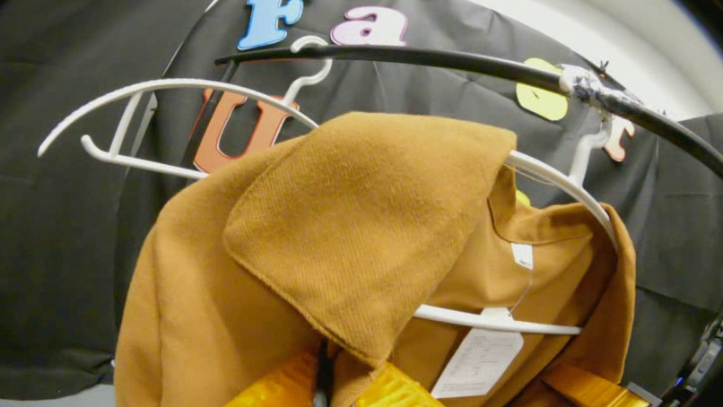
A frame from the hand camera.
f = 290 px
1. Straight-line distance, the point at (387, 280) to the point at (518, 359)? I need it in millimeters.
Approx. 141 mm.
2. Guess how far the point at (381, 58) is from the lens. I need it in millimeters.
Approx. 193 mm.
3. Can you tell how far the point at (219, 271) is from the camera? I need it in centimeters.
Approx. 9.9 cm.
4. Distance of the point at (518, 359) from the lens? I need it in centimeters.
Approx. 13.7 cm.
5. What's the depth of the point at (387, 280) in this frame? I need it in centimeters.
Approx. 8.1 cm.
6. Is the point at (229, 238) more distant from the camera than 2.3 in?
Yep.
